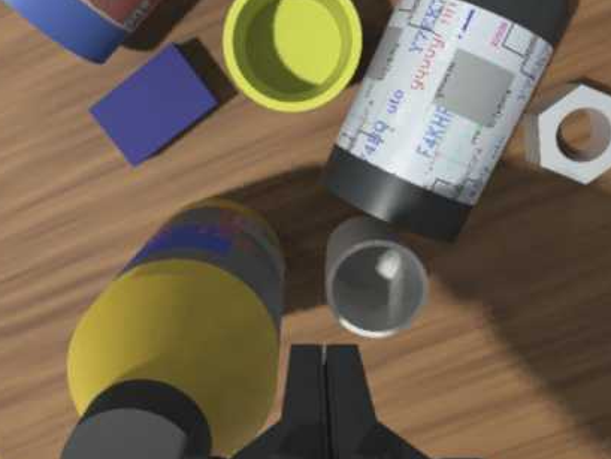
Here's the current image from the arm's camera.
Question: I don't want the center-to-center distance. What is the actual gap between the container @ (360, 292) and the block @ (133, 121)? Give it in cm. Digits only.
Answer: 6.8

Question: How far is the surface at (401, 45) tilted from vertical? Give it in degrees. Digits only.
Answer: 34

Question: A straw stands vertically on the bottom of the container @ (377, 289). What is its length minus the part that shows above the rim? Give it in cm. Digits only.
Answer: 4.0

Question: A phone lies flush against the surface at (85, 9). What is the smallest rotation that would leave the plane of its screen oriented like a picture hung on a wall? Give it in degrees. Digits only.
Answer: 45

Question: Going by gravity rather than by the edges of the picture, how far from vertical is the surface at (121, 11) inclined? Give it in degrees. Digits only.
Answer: 25

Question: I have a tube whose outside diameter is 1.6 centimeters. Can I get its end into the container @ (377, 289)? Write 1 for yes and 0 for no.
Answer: 1

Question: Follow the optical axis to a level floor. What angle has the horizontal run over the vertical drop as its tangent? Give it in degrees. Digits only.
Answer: 14

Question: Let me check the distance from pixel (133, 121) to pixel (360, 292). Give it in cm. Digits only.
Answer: 11.1

